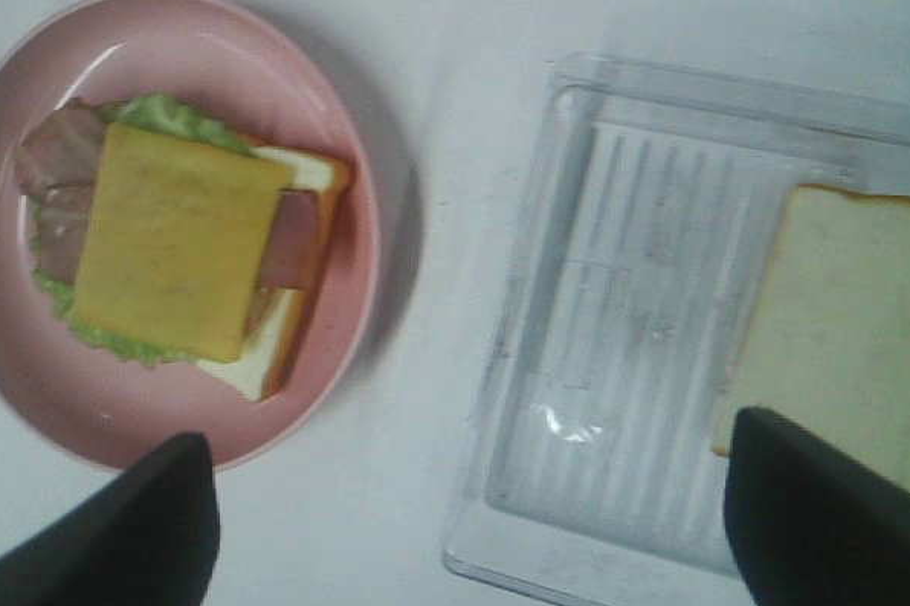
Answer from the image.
Which is closer to the hand's fingertips, the plate @ 122,45 or the cheese @ 183,212?
Answer:
The cheese
The food tray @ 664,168: nearer than 10 centimeters to the end effector's fingertips?
Answer:
No
